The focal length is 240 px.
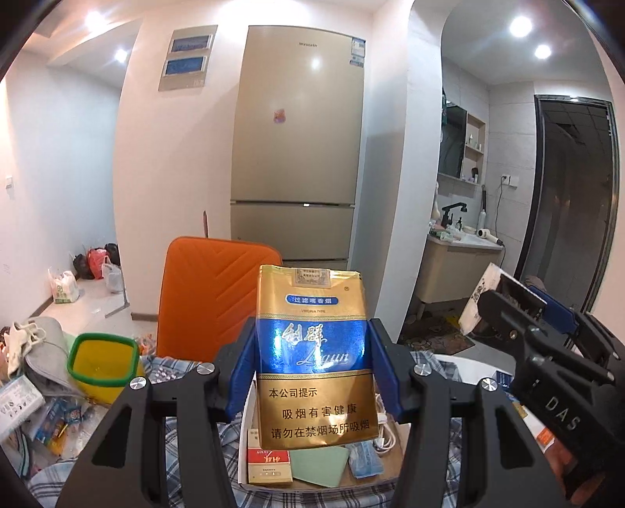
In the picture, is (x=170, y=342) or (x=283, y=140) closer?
(x=170, y=342)

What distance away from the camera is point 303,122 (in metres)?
0.829

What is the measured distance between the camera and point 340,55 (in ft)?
2.408

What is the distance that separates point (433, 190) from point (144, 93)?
1.844m

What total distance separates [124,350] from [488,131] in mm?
2562

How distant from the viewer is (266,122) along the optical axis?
802 mm

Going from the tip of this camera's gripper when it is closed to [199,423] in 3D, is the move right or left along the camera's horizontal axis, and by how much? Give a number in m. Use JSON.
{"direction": "left", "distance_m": 0.030}

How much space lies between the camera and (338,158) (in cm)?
91.1

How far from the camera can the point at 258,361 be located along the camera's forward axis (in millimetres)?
93

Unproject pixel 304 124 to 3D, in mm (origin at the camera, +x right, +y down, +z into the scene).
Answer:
(-27, -532, 833)

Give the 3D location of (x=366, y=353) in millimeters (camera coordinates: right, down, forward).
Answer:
(25, 42, 102)

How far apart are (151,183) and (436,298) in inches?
77.04

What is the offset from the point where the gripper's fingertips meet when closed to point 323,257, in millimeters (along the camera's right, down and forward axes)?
(53, -49, 923)

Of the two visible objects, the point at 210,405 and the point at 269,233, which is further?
the point at 269,233

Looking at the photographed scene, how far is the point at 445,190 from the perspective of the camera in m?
1.598

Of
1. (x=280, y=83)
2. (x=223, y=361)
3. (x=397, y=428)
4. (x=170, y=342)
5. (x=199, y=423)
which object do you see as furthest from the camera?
(x=280, y=83)

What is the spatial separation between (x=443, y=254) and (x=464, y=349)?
880 mm

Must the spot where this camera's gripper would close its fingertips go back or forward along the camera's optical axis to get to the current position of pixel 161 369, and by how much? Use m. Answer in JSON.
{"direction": "forward", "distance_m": 0.198}

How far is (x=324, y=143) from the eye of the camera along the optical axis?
0.876 metres

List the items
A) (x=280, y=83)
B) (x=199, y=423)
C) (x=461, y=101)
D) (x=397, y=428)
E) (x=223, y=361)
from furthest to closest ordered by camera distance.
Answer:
(x=461, y=101) > (x=280, y=83) > (x=397, y=428) > (x=223, y=361) > (x=199, y=423)

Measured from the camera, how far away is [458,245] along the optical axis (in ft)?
4.094

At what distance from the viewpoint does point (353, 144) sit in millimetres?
900

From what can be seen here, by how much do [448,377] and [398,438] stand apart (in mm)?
182

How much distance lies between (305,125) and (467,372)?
96.6 centimetres

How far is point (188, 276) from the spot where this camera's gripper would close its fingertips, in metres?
0.562

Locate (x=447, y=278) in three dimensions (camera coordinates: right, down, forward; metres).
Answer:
(0.850, 0.107, 1.331)

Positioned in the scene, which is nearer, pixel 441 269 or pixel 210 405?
pixel 210 405
